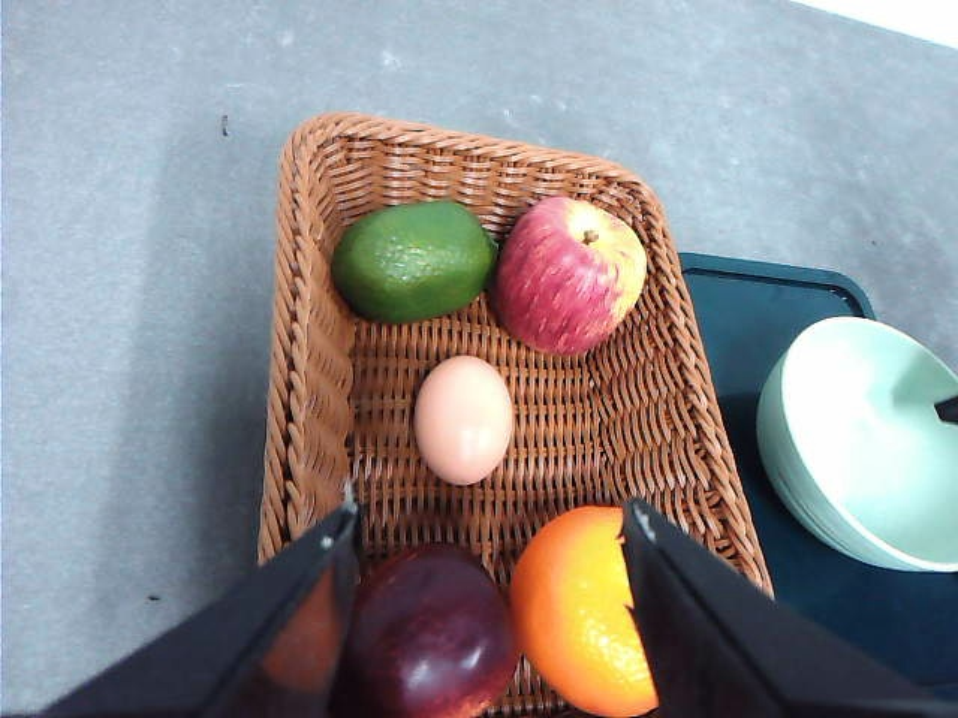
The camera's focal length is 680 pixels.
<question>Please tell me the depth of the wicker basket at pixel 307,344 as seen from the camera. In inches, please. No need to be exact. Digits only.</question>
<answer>11</answer>
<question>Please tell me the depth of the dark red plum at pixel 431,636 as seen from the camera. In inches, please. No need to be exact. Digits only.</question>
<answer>9</answer>
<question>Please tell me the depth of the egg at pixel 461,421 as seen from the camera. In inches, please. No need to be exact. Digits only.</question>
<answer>11</answer>
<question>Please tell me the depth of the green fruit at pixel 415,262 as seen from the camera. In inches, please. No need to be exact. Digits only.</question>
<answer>12</answer>
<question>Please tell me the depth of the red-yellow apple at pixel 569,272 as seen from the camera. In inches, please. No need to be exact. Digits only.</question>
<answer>12</answer>
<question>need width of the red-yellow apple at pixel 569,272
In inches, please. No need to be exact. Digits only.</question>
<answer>3</answer>
